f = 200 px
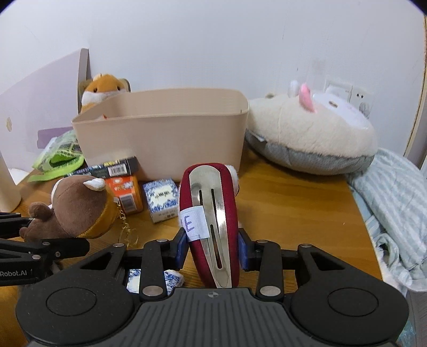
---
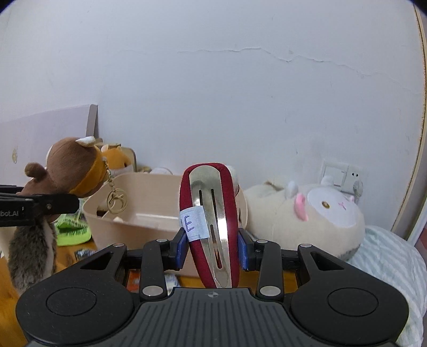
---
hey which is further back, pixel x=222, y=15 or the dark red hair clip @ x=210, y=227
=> pixel x=222, y=15
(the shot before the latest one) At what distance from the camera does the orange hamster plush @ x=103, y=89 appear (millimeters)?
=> 375 millimeters
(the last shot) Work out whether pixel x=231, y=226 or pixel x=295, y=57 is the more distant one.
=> pixel x=295, y=57
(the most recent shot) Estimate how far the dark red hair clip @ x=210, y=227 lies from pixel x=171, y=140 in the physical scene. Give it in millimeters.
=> 525 millimeters
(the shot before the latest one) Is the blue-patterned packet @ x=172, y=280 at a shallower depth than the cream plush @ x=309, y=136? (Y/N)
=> Y
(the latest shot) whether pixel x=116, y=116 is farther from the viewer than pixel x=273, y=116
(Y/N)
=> Y
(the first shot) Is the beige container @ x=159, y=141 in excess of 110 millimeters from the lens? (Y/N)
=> Y
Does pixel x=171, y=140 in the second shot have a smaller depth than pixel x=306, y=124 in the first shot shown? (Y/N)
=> N
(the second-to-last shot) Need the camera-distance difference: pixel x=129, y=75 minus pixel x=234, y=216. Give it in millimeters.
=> 413 millimeters
